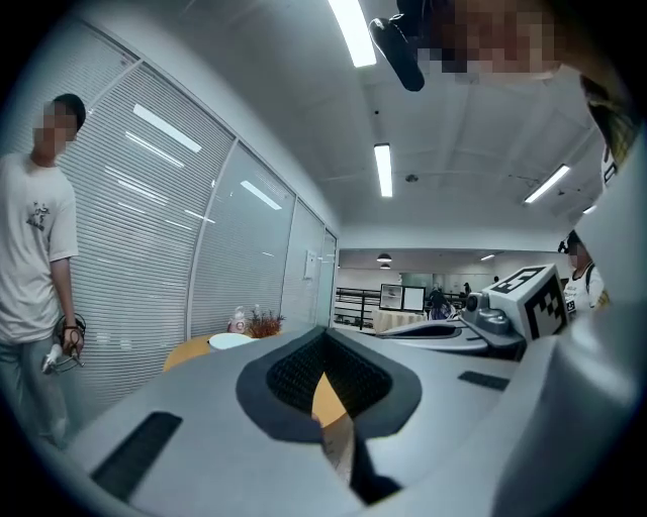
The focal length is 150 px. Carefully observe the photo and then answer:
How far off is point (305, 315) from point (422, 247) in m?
3.106

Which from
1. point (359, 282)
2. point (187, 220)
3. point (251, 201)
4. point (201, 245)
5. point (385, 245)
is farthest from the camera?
point (359, 282)

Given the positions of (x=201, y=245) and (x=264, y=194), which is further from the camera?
(x=264, y=194)

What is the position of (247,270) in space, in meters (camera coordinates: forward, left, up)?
(1.318, 0.718, -0.122)

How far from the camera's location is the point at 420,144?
6.785 feet

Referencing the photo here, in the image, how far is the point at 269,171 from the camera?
4.910 feet

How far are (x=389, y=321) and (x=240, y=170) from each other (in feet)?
9.194

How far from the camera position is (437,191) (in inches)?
126.71

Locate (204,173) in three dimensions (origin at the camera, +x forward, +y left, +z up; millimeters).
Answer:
(855, 872, 612)

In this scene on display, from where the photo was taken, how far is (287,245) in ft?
6.254

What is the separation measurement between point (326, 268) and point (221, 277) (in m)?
2.375

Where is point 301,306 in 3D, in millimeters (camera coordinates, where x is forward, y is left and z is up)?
(2292, 357, -773)

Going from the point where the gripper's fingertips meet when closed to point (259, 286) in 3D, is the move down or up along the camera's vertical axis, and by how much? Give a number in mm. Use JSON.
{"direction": "down", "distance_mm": 245}

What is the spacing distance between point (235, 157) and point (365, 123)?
6.616ft

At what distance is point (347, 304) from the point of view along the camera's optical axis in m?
4.732

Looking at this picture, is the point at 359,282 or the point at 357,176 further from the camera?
the point at 359,282

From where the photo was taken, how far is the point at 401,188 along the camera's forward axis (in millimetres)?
3376

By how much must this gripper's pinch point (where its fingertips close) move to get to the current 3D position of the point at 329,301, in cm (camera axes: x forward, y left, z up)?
(344.9, -9.6, -101.4)

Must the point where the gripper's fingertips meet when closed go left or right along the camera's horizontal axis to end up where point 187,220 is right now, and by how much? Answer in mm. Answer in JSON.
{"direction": "left", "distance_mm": 919}

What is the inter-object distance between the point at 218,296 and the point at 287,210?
1.283m

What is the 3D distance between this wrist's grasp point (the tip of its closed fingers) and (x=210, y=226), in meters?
1.238

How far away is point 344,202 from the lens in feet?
13.653

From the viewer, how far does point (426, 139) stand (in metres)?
1.929

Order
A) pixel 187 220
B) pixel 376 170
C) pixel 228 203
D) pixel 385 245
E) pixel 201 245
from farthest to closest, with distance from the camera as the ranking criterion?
pixel 385 245 > pixel 376 170 > pixel 228 203 > pixel 201 245 > pixel 187 220

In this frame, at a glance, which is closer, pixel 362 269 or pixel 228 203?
pixel 228 203

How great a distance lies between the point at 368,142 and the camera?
2.239 metres

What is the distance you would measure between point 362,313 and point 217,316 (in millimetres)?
3262
